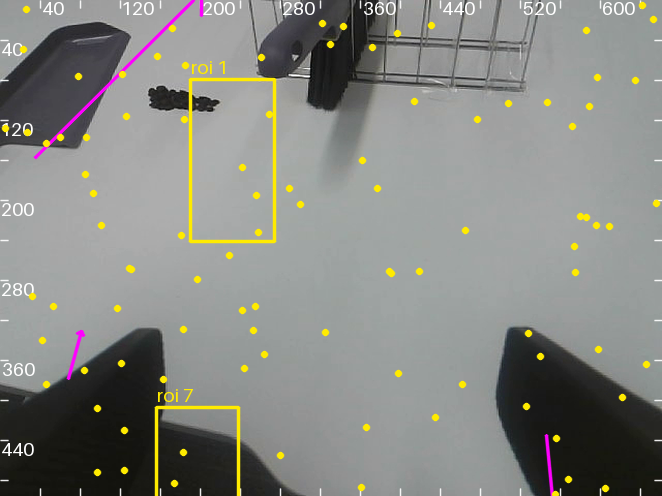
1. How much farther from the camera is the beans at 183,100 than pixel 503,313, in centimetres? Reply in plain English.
Estimated 18.8 centimetres.
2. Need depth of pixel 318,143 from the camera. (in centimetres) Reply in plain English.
The depth is 51.7 centimetres.
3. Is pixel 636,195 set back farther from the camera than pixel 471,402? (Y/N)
Y
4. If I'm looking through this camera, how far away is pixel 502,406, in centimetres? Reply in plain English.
Its depth is about 11.9 centimetres.
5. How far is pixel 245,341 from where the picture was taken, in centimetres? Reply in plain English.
Approximately 38.0 centimetres.
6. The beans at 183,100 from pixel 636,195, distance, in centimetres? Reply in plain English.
I get 45.7 centimetres.
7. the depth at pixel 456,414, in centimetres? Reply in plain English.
It's roughly 33.9 centimetres from the lens.
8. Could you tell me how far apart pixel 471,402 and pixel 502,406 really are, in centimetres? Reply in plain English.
Looks like 24.2 centimetres.
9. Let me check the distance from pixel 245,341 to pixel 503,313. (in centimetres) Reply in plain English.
I get 19.1 centimetres.
